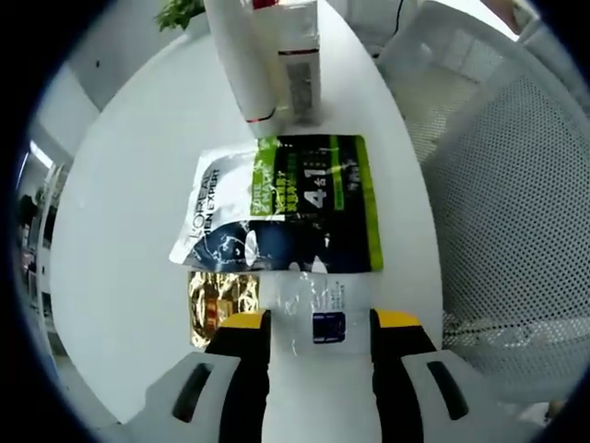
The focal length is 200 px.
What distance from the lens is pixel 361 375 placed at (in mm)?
108

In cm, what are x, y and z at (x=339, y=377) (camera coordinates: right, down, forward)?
(1.8, 10.7, 10.9)

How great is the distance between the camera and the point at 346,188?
0.479 ft

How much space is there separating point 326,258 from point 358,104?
0.166 meters

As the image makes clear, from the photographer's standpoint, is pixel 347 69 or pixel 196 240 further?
pixel 347 69

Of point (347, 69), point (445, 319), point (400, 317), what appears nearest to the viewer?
point (400, 317)

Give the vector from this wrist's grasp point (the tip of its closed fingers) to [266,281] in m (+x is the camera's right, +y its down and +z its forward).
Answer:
(-0.031, -0.012, 0.007)

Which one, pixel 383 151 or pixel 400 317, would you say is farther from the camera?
pixel 383 151

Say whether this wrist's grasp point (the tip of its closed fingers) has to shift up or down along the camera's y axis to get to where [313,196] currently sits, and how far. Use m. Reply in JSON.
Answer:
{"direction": "up", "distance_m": 0.074}

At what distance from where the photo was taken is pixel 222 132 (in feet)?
0.573

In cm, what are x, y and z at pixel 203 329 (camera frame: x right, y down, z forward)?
(-8.7, 8.1, 12.1)

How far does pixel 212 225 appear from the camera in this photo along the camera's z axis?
14.3cm

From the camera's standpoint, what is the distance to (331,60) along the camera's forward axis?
0.215 meters

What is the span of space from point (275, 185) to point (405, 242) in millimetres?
108

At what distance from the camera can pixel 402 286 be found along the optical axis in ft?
0.414

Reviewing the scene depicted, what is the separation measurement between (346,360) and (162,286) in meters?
0.165

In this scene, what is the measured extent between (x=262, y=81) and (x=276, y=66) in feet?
0.052

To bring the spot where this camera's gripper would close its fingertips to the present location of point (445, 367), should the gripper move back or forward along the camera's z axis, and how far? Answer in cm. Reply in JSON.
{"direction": "back", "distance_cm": 8.0}

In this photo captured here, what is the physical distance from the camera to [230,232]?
0.460ft

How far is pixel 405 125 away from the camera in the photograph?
16.9cm

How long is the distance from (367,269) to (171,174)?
213mm

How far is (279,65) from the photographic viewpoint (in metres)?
0.101

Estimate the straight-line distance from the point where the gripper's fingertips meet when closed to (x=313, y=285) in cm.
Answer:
1.3

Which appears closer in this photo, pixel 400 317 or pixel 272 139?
pixel 400 317

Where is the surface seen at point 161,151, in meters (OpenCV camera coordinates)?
(-0.193, -0.096, 0.178)

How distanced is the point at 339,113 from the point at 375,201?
4.03 inches

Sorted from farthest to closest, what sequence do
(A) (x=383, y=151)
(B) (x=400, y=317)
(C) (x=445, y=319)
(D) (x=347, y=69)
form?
1. (D) (x=347, y=69)
2. (A) (x=383, y=151)
3. (C) (x=445, y=319)
4. (B) (x=400, y=317)
